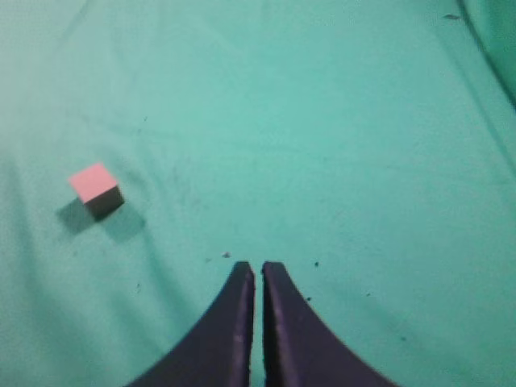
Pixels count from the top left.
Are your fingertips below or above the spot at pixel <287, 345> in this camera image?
Above

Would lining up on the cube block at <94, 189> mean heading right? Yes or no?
No

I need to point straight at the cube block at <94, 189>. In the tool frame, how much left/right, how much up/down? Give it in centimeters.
12.6 to the left and 6.6 down

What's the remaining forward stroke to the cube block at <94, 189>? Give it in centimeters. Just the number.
19.2

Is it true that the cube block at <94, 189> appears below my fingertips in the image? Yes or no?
No

